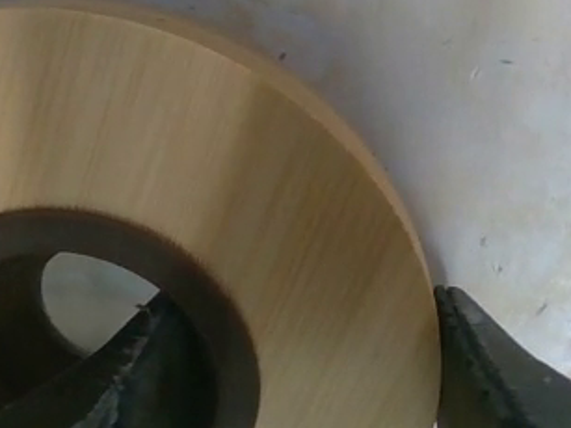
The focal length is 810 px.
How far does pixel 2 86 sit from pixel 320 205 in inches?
1.92

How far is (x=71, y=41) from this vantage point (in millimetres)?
113

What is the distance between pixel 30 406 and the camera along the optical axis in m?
0.092

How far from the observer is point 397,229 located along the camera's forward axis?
0.120 metres

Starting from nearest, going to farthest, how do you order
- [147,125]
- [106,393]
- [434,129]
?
1. [106,393]
2. [147,125]
3. [434,129]

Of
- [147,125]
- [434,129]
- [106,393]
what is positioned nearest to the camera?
[106,393]

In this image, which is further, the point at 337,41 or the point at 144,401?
the point at 337,41

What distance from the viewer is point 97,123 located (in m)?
0.117

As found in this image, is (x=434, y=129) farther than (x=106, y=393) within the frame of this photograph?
Yes

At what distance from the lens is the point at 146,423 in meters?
0.097

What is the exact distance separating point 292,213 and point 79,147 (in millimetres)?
33

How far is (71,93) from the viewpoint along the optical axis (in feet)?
0.379

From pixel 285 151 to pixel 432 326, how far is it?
0.118ft

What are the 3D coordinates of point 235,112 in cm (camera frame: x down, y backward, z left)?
(-1.4, -11.5, 0.7)

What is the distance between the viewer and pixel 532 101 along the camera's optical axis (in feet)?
0.443

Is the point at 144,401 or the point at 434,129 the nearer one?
the point at 144,401

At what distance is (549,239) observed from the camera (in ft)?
0.473

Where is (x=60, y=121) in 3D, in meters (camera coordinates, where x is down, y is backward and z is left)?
(-0.013, -0.117, 0.032)

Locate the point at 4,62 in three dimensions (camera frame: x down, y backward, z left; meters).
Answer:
(-0.021, -0.115, 0.040)

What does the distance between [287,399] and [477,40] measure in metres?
0.067

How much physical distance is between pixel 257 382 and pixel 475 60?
0.064 metres

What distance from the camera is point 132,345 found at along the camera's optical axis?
113mm

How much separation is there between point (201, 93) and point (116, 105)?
0.013 meters
